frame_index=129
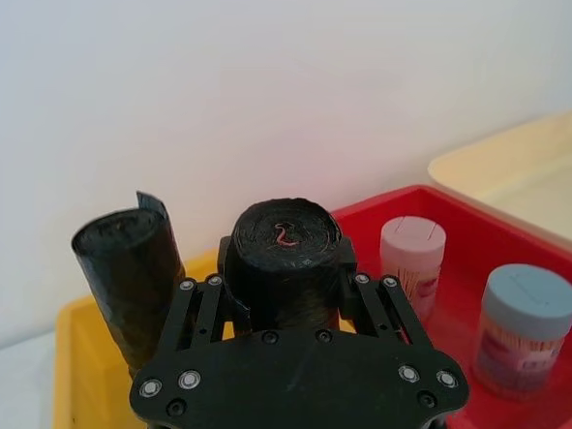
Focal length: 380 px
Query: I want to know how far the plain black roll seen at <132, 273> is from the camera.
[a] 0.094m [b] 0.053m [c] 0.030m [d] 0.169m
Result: d
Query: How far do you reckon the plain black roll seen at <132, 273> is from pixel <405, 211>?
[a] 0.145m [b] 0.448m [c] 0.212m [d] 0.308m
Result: d
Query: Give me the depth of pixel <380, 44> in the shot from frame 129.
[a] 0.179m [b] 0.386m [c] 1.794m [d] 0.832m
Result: b
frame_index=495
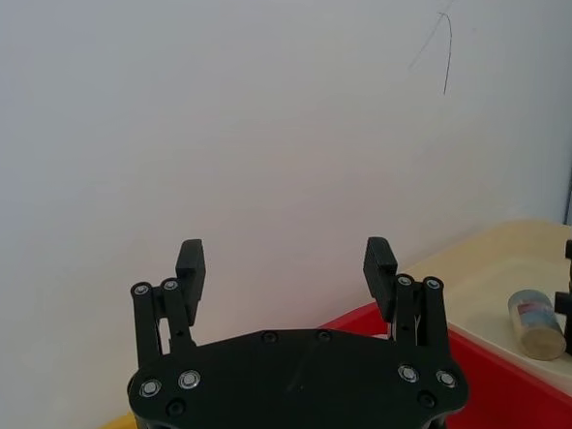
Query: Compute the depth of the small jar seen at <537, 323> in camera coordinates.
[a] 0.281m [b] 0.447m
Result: b
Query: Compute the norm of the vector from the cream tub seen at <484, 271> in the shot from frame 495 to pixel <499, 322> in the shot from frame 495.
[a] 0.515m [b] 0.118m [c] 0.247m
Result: b
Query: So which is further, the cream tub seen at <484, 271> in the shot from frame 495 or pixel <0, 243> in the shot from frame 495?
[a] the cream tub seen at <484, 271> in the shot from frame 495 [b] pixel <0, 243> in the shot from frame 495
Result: a
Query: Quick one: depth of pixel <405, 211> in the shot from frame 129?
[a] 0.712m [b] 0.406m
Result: b
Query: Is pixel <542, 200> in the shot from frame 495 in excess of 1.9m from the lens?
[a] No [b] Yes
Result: a
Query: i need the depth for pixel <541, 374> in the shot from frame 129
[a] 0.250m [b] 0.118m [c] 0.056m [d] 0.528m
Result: a
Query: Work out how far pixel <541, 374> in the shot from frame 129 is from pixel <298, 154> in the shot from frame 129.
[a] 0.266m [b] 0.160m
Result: a
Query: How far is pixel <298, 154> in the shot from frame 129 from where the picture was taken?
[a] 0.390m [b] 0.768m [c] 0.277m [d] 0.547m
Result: a
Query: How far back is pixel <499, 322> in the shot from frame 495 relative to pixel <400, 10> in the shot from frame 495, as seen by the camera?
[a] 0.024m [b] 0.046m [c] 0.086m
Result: c
